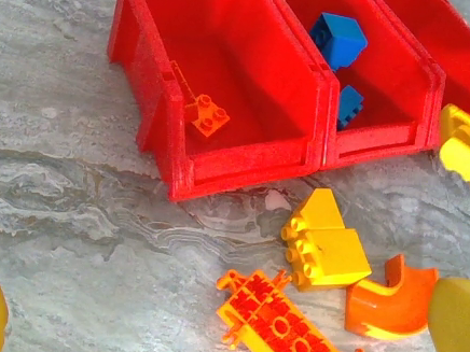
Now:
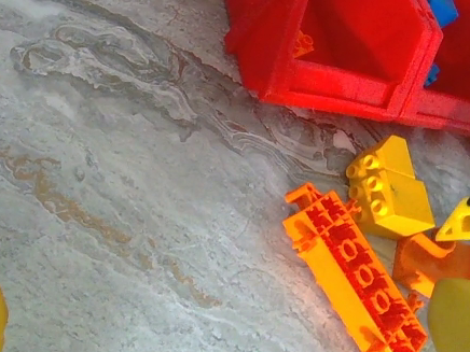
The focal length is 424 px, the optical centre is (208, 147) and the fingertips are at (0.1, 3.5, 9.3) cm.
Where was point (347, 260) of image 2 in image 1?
[281, 338]
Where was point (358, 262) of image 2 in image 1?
[292, 336]
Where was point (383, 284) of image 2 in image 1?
[323, 350]
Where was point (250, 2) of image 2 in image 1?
[148, 104]
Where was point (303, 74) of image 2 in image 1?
[207, 164]
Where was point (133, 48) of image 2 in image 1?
[46, 182]
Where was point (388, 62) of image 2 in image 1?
[298, 118]
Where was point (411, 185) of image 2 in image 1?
[341, 237]
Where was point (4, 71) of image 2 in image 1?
out of view
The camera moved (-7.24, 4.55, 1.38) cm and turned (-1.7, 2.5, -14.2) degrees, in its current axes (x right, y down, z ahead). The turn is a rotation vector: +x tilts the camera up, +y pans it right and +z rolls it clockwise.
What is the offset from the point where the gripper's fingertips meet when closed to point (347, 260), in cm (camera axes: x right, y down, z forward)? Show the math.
In image 1: (281, 338)
Lens distortion: small
Corrected for the turn = (281, 338) rotated by (1.7, -2.5, 14.2) degrees = (215, 332)
Disparity in x = 215 − 347 = -132 px
Pixels from centre = 215 − 208 = 7 px
Depth = (focal length × move right − pixels from centre × move ahead) / disparity = (424 × (-7.24) − 7 × 1.38) / (-132) = (-3069.76 − 9.66) / (-132) = -3079.42 / (-132) = 23.3 cm
Right of the camera = (x − centre x) × depth / focal length = (347 − 208) × 23.3 / 424 = 7.6 cm
Down from the camera = (y − centre y) × depth / focal length = (260 − 147) × 23.3 / 424 = 6.2 cm
Offset = (right, down, depth) − fingertips = (7.6, 6.2, 23.3) − (0.1, 3.5, 9.3) = (7.5, 2.7, 14.0) cm
Between the fingers? no
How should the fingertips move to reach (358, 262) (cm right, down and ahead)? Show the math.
In image 1: (292, 336)
Lens distortion: small
Corrected for the turn = (292, 336) rotated by (1.7, -2.5, 14.2) degrees = (226, 333)
Disparity in x = 226 − 358 = -132 px
Pixels from centre = 226 − 208 = 18 px
Depth = (focal length × move right − pixels from centre × move ahead) / disparity = (424 × (-7.24) − 18 × 1.38) / (-132) = (-3069.76 − 24.84) / (-132) = -3094.6 / (-132) = 23.4 cm
Right of the camera = (x − centre x) × depth / focal length = (358 − 208) × 23.4 / 424 = 8.3 cm
Down from the camera = (y − centre y) × depth / focal length = (262 − 147) × 23.4 / 424 = 6.3 cm
Offset = (right, down, depth) − fingertips = (8.3, 6.3, 23.4) − (0.1, 3.5, 9.3) = (8.2, 2.8, 14.1) cm
Between the fingers? no
